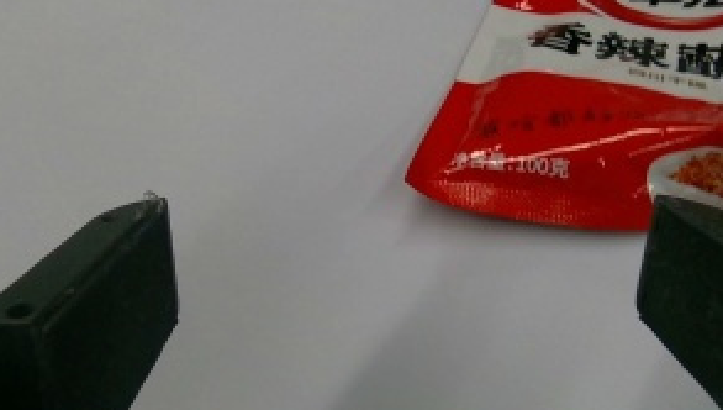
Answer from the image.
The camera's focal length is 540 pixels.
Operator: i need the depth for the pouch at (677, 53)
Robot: 21.2 centimeters.
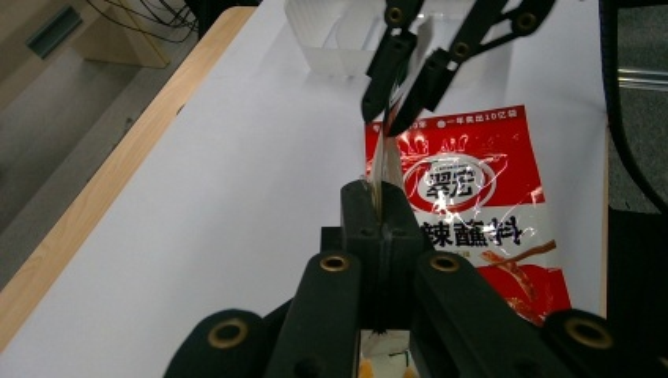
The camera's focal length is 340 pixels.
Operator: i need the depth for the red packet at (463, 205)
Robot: 31.0 centimeters.
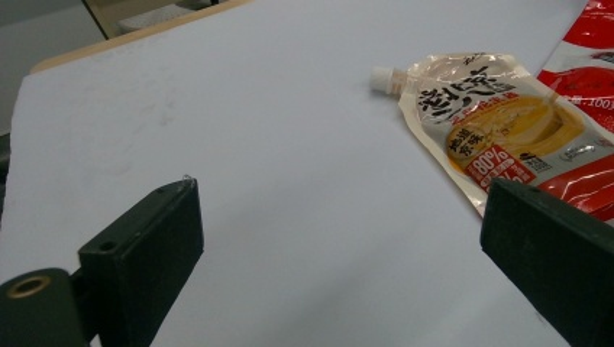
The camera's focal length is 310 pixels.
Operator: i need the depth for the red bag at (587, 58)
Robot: 24.2 centimeters.
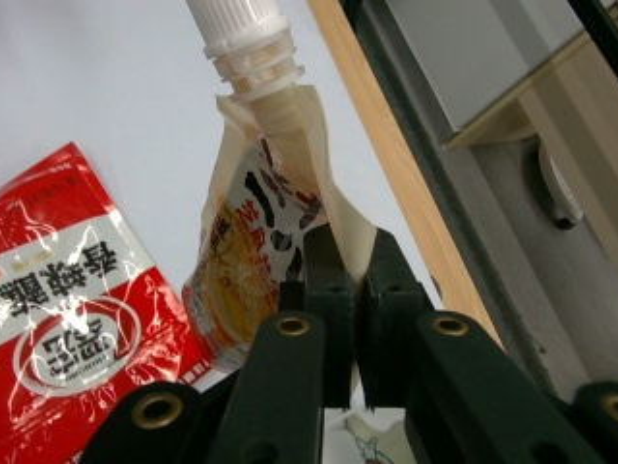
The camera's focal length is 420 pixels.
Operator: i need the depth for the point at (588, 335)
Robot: 155.0 centimeters.
